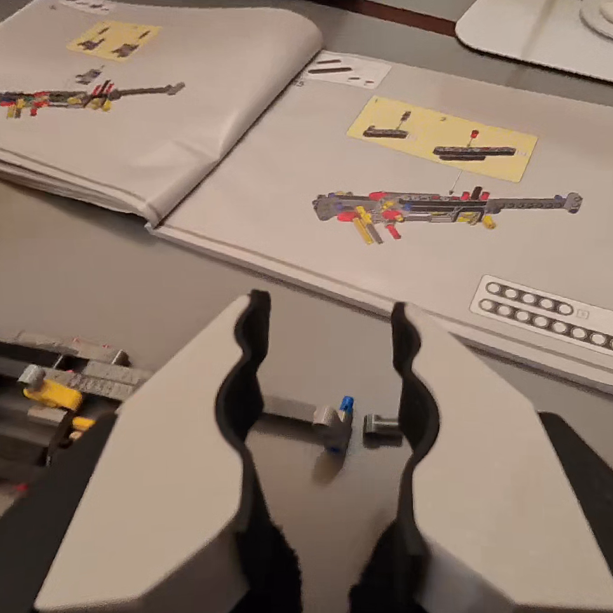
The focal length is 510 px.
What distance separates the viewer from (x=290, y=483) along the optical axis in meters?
0.191

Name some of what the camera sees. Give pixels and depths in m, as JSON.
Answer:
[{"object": "pale grey open instruction booklet", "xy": [451, 264], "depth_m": 0.247}, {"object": "flat grey table", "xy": [187, 277], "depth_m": 0.263}]

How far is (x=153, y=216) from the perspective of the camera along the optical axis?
0.276 metres

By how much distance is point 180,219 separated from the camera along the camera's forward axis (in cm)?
28.4

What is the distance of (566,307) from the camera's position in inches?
8.85

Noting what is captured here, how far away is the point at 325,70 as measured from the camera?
0.359 metres

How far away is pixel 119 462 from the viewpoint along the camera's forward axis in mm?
83
